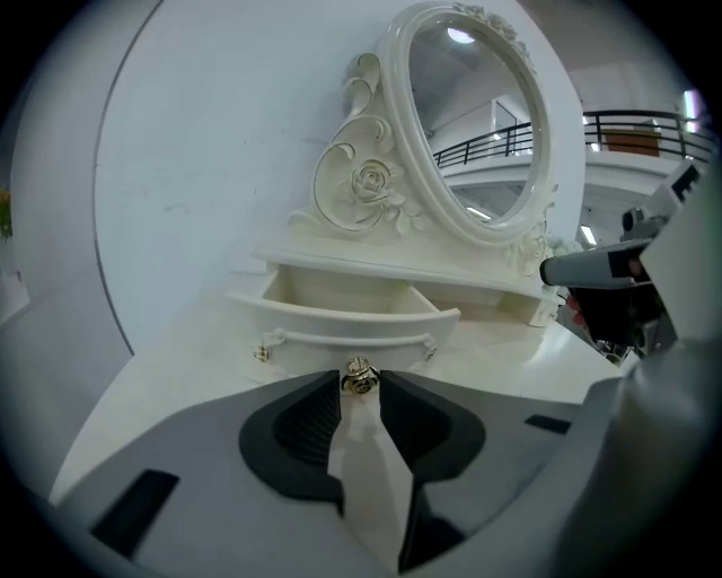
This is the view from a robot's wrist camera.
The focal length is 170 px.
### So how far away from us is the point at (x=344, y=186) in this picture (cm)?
22.8cm.

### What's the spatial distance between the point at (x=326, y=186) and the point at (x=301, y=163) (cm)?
8.4cm.

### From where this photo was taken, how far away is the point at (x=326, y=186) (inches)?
8.9in.

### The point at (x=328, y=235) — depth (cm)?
25.9cm.

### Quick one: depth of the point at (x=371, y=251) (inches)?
10.8in.

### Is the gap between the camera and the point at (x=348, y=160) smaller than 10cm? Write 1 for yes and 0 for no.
0

